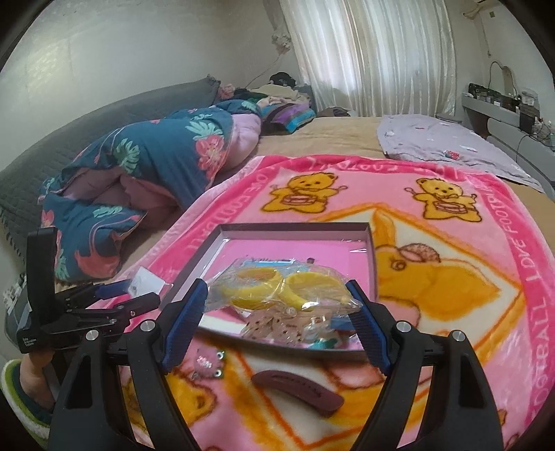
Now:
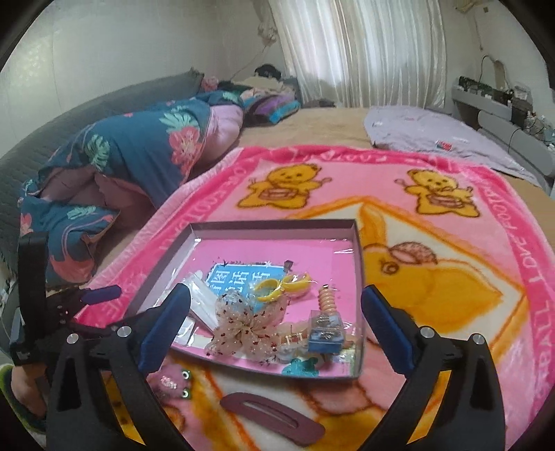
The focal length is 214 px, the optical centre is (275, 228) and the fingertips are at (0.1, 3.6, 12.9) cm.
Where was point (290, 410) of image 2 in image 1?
[314, 383]
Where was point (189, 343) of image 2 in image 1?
[225, 329]
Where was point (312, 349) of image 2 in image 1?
[333, 327]
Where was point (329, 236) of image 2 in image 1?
[345, 237]
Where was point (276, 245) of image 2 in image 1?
[298, 245]
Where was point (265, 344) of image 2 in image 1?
[292, 332]
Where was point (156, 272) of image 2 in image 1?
[188, 268]
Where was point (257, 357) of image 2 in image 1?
[286, 337]
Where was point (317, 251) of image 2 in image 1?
[336, 250]
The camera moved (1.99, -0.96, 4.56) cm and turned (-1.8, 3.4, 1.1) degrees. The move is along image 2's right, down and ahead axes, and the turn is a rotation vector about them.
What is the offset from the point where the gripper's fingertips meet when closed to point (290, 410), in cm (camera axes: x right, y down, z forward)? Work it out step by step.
Match in image 1: (314, 383)
Lens distortion: too large to triangulate
Estimated depth ≈ 14.5 cm
Right of the camera ≈ 1.5 cm
Down from the camera ≈ 17.2 cm
From the fingertips = (right, down, depth) − fingertips = (1.5, 17.2, 14.5) − (0.1, 3.6, 12.9) = (1.4, 13.6, 1.6) cm
Is that point where the fingertips would close? no
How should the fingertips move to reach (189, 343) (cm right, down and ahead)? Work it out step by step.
Match in image 1: (225, 329)
Lens distortion: too large to triangulate
Estimated depth ≈ 22.6 cm
Right of the camera ≈ -10.9 cm
Down from the camera ≈ 14.6 cm
From the fingertips = (right, down, depth) − fingertips = (-10.9, 14.6, 22.6) − (0.1, 3.6, 12.9) = (-11.0, 11.0, 9.7) cm
Is that point where the fingertips would close? no
